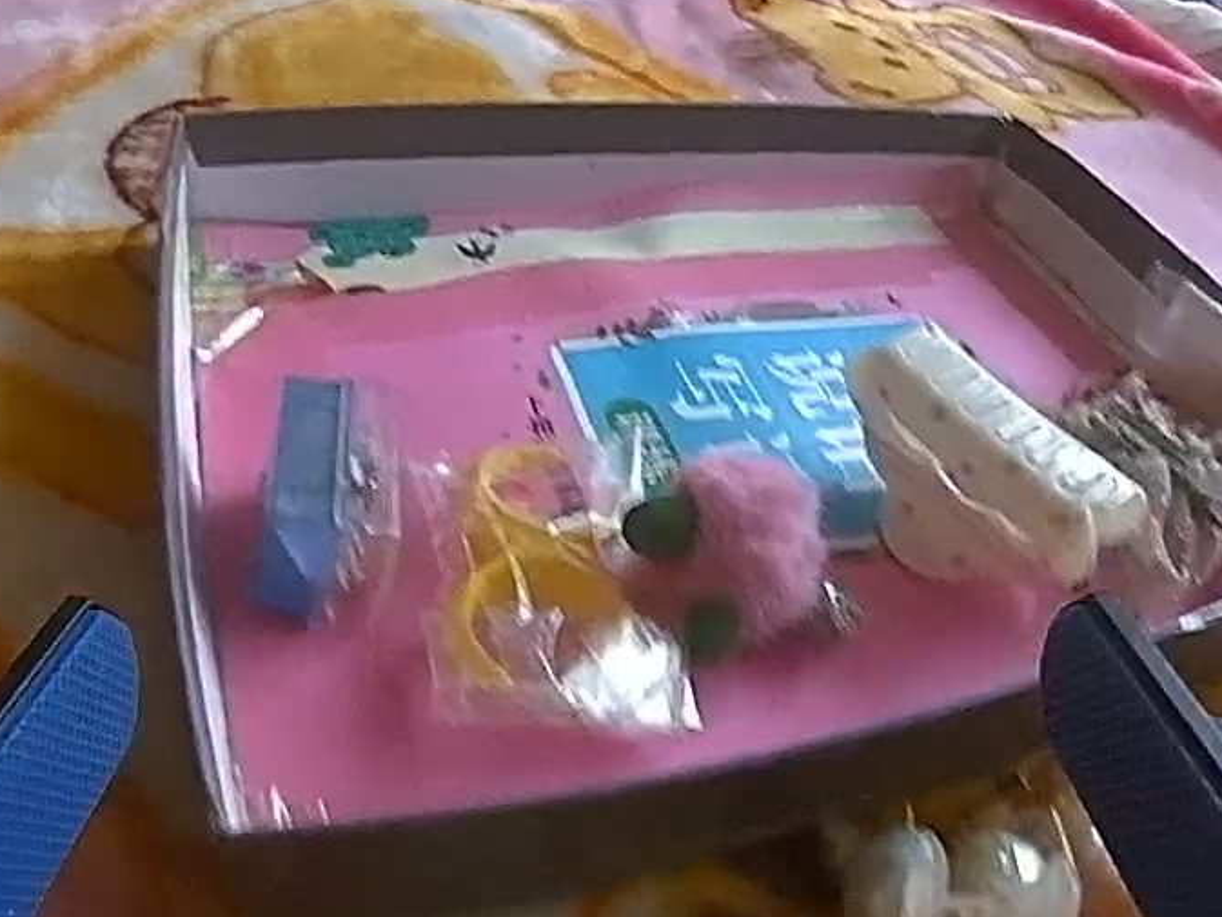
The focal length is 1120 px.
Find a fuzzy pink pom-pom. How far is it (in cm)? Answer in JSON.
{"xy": [759, 512], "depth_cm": 21.3}
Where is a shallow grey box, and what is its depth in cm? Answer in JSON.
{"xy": [1202, 349], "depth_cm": 29.8}
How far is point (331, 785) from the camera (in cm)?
18.5
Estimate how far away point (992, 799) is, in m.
0.196
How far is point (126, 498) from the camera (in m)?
0.235
